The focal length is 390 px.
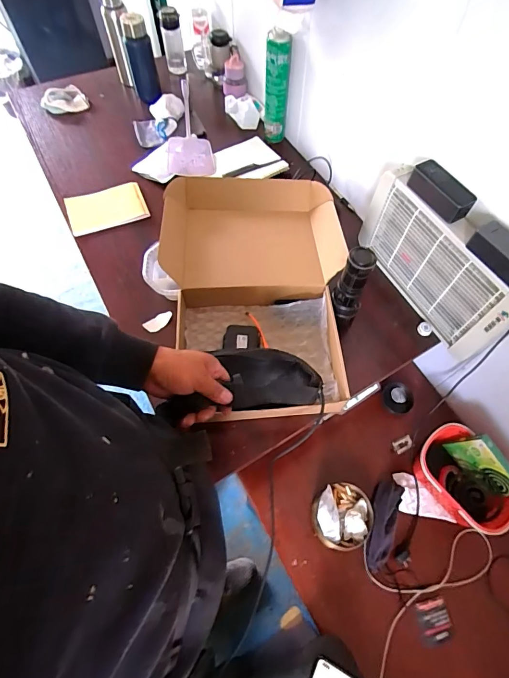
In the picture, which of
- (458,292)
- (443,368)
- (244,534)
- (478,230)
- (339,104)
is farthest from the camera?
(244,534)

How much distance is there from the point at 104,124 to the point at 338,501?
1294 millimetres

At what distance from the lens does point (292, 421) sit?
2.639 feet

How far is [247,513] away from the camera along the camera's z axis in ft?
4.61

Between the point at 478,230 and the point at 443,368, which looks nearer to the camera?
the point at 478,230

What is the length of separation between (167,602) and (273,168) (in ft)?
3.43

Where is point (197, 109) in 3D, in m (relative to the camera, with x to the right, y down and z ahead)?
(-0.203, -0.833, 1.344)

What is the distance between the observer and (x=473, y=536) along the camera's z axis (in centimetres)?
91.8

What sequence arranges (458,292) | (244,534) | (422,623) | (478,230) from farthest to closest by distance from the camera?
(244,534) > (422,623) > (458,292) > (478,230)

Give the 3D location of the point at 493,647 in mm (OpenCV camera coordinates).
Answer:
(525, 666, 868)

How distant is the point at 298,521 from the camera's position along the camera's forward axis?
94.7 centimetres

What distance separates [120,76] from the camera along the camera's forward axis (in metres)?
1.28

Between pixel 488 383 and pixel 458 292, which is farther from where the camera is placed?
pixel 488 383

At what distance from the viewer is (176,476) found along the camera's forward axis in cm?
37.9

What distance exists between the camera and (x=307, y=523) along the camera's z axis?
93.9 centimetres

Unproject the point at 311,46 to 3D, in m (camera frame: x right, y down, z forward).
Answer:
(0.149, -0.767, 0.936)

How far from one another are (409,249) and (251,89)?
2.686 ft

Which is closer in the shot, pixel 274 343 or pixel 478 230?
pixel 478 230

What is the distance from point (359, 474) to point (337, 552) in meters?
0.19

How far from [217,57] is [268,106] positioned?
1.202ft

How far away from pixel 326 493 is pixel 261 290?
48.4 cm

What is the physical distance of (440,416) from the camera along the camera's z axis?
1003mm

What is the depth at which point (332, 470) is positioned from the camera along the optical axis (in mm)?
1015
